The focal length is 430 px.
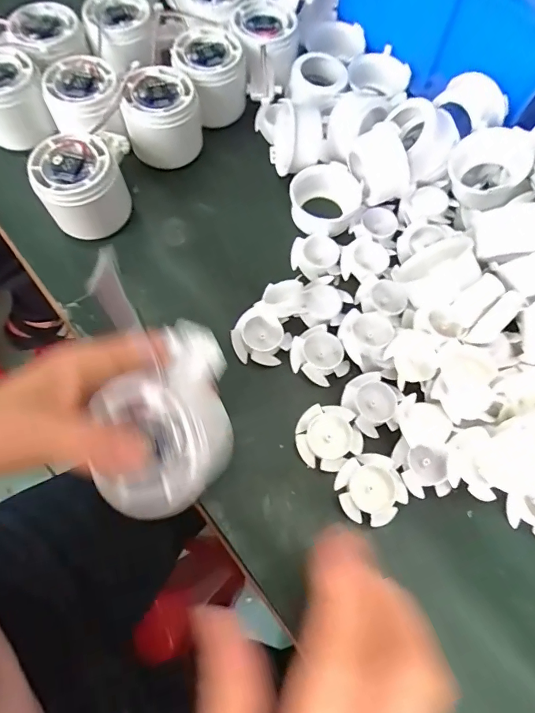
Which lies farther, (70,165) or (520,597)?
(70,165)

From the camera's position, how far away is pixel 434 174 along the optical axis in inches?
13.08

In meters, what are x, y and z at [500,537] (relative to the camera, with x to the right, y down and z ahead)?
(0.143, 0.111, 0.266)

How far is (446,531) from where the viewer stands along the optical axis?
267 millimetres

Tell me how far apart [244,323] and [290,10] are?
0.295 m

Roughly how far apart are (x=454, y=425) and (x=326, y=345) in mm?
95

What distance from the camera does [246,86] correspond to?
1.193ft

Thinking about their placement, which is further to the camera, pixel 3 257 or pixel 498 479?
pixel 3 257

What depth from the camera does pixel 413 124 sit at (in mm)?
335

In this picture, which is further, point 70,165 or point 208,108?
point 208,108

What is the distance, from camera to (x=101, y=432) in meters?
0.195

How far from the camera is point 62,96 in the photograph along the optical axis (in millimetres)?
316

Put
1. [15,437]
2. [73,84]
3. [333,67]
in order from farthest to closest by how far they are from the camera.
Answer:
[333,67] → [73,84] → [15,437]

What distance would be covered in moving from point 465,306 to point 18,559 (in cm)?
46.2

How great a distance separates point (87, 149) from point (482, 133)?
285 mm

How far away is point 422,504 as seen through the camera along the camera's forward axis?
0.887 feet

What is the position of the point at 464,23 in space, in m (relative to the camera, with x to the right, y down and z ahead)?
(0.151, -0.254, 0.331)

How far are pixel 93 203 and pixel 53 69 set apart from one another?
123 mm

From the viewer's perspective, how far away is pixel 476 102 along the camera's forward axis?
31.7 centimetres

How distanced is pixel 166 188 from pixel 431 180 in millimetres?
211

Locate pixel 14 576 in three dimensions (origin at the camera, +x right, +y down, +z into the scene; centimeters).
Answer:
(-24.7, 21.5, 42.3)

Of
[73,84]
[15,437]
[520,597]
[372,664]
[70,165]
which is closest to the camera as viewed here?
[372,664]

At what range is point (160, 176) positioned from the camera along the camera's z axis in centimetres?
35.7
